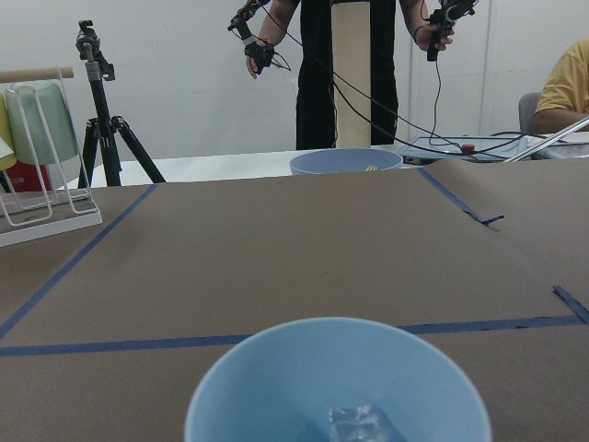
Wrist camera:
foreground pick, the point at x=174, y=62 vs the point at x=105, y=414	point at x=105, y=414
direct distance the point at x=495, y=373–the point at x=558, y=391 (meters)	0.031
the point at x=573, y=213 distance from viewpoint (meters)	0.447
straight-line distance the point at x=105, y=414 to the point at x=188, y=57 (meters)	2.358
the point at x=495, y=373 distance to camera (meters)	0.239
